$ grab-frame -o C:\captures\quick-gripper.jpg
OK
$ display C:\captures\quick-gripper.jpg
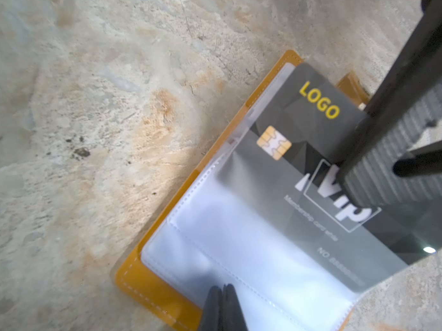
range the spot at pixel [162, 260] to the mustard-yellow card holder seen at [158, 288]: 0.011 m
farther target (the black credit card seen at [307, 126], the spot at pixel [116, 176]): the spot at pixel [116, 176]
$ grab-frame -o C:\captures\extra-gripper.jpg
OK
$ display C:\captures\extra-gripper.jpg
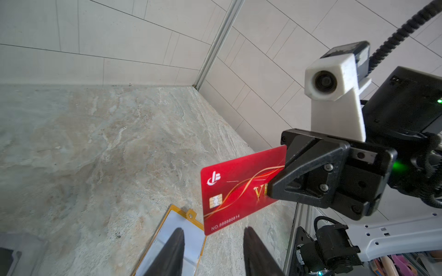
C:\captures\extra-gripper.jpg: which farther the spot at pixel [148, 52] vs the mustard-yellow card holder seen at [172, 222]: the spot at pixel [148, 52]
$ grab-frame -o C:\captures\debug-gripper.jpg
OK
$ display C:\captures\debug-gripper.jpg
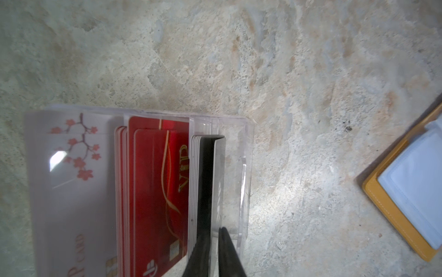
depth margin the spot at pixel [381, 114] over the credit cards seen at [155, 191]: 0.057 m
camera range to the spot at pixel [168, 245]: 0.099 m
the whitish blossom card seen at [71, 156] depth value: 0.074 m
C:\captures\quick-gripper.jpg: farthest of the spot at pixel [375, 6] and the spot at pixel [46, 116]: the spot at pixel [375, 6]
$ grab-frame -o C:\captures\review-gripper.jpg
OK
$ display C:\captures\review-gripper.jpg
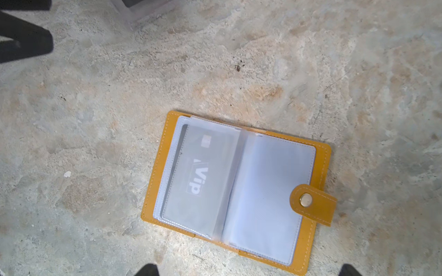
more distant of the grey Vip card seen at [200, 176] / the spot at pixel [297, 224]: the grey Vip card seen at [200, 176]
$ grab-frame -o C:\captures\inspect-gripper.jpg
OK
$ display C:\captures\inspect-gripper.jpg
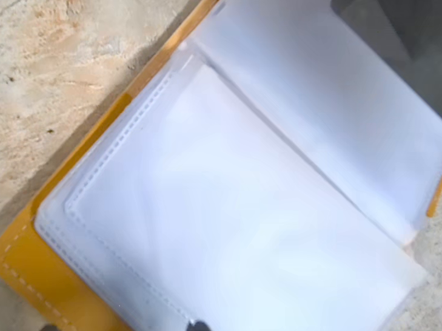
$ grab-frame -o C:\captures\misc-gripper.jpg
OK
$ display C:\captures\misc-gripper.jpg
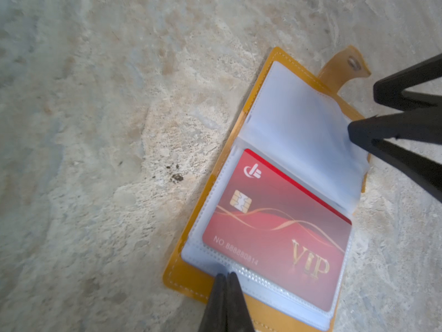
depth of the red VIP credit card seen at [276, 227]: 0.102 m
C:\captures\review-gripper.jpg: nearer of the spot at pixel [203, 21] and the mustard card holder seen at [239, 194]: the mustard card holder seen at [239, 194]
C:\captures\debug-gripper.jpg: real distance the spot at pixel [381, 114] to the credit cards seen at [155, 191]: 0.204 m
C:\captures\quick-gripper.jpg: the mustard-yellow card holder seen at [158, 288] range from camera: 0.091 m
